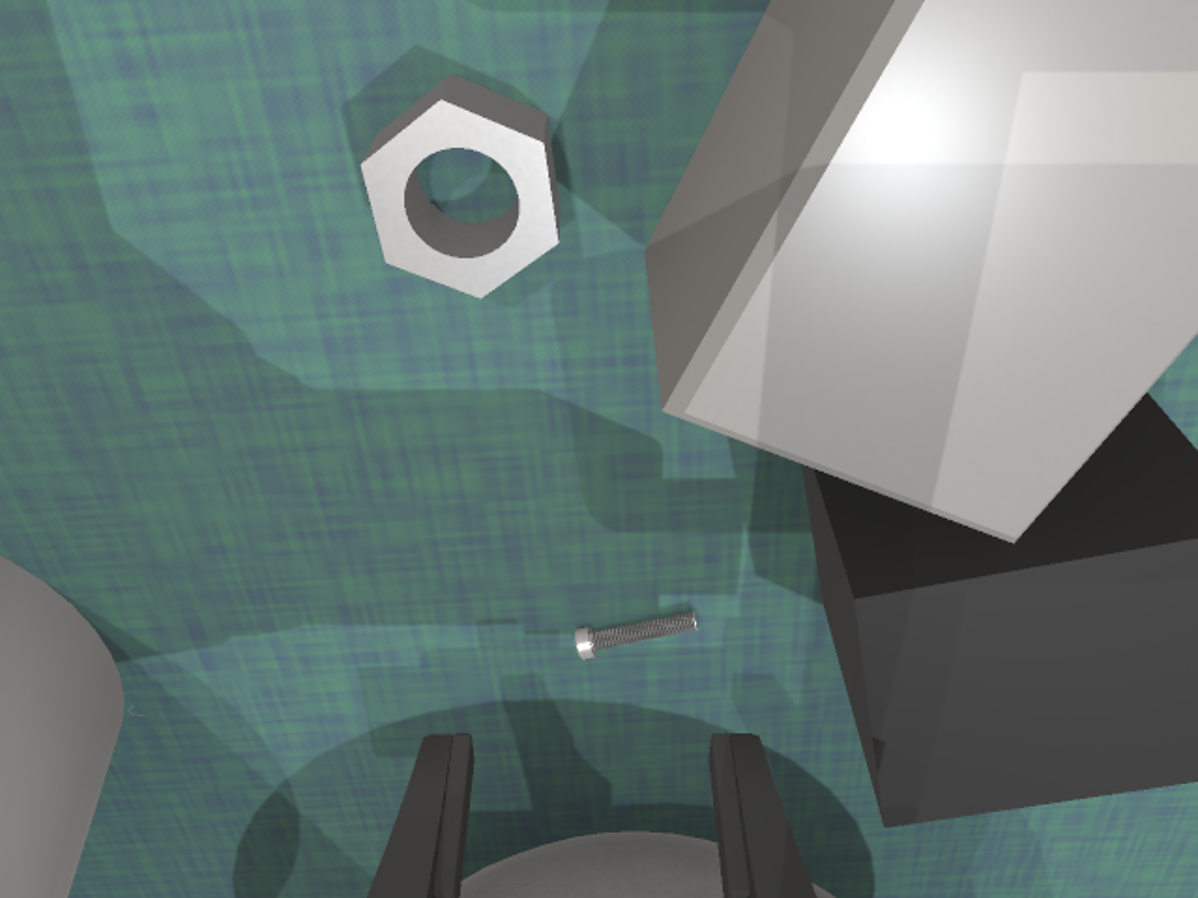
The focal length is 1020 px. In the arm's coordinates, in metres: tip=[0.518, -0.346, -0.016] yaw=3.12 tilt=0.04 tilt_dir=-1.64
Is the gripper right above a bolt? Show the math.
Bolt: pixel (631, 633)
Going straight down, the gripper lands at: (591, 601)
Offset right in the image ≈ 0.006 m
Offset up in the image ≈ -0.004 m
Image right, in the arm's axes = (cos(yaw), sin(yaw)) = (cos(3.12), sin(3.12)) = (-1.000, 0.022)
Image up, in the arm's axes = (-sin(yaw), cos(yaw)) = (-0.022, -1.000)
Move = offset right · image right + offset up · image up = 0.006 · (-1.000, 0.022) + (-0.004) · (-0.022, -1.000) = (-0.006, 0.004) m
New position = tip + move = (0.518, -0.346) + (-0.006, 0.004) = (0.512, -0.342) m
Distance to move = √((-0.006)² + 0.004²) = 0.007 m
Lined up (within 0.02 m)? 0.007 < 0.02, so yes
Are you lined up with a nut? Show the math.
Nut: pixel (442, 234)
Going straight down, the gripper lands at: (591, 601)
Offset right in the image ≈ -0.016 m
Offset up in the image ≈ 0.062 m
Image right, in the arm's axes = (cos(yaw), sin(yaw)) = (cos(3.12), sin(3.12)) = (-1.000, 0.022)
Image up, in the arm's axes = (-sin(yaw), cos(yaw)) = (-0.022, -1.000)
Move = offset right · image right + offset up · image up = -0.016 · (-1.000, 0.022) + 0.062 · (-0.022, -1.000) = (0.015, -0.062) m
New position = tip + move = (0.518, -0.346) + (0.015, -0.062) = (0.533, -0.408) m
Distance to move = √(0.015² + (-0.062)²) = 0.064 m
Lined up (within 0.02 m)? 0.064 ≥ 0.02, so no
